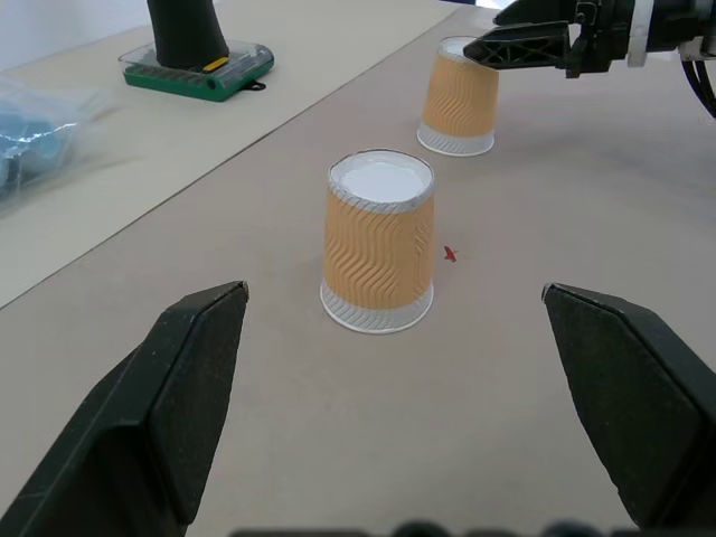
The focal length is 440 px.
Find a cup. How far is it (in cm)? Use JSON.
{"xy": [378, 260], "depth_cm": 21.8}
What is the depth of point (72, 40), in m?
0.575
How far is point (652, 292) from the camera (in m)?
0.270
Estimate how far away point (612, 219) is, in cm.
32.1
